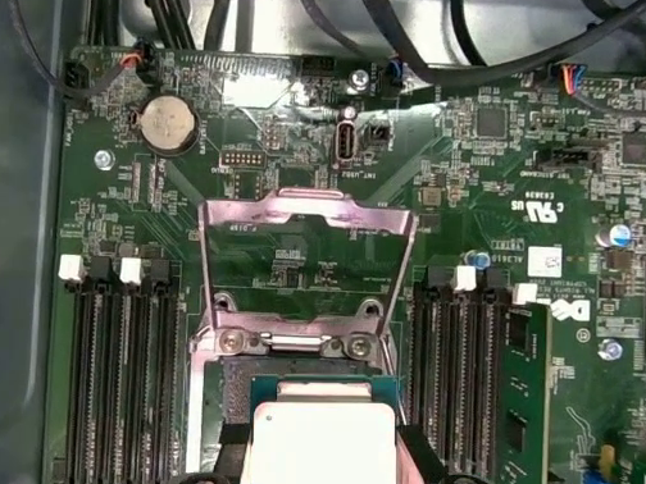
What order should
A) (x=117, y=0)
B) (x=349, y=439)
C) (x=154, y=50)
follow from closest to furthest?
(x=349, y=439)
(x=154, y=50)
(x=117, y=0)

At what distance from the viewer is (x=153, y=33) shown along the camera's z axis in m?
0.203

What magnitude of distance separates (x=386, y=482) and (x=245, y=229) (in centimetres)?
9.7

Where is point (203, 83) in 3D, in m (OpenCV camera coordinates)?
(-0.045, -0.060, 0.189)

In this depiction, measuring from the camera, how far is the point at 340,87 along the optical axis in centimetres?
19.4

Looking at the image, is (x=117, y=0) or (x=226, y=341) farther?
(x=117, y=0)

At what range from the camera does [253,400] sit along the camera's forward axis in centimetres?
15.3

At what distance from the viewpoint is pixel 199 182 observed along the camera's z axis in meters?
0.188

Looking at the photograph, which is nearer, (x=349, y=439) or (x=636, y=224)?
(x=349, y=439)

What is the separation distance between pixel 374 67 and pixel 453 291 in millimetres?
90

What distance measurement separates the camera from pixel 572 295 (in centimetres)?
20.0

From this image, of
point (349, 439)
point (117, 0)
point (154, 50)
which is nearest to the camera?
point (349, 439)

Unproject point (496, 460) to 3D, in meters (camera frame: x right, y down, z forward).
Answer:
(0.063, 0.080, 0.189)

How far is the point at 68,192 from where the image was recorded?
18.3 centimetres

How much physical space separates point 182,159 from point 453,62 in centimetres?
11.7

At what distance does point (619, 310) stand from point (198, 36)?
199 mm

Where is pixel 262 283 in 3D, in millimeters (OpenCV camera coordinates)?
(-23, 15, 189)

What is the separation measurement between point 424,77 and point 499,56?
0.176 feet

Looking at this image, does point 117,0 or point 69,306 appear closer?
point 69,306

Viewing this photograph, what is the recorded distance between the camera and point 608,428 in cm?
19.9

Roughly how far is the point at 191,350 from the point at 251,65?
4.28 inches

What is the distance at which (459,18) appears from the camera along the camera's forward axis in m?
0.204

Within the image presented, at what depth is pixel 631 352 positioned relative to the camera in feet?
0.660
